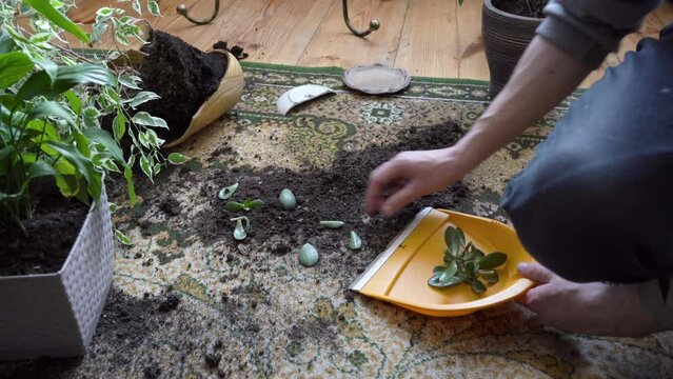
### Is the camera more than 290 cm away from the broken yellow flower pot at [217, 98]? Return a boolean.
false

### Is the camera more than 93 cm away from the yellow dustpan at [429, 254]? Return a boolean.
true

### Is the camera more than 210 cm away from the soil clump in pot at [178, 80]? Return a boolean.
false

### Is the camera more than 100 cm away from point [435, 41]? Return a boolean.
true

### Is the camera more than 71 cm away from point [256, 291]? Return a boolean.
true

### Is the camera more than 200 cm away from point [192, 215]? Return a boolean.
false

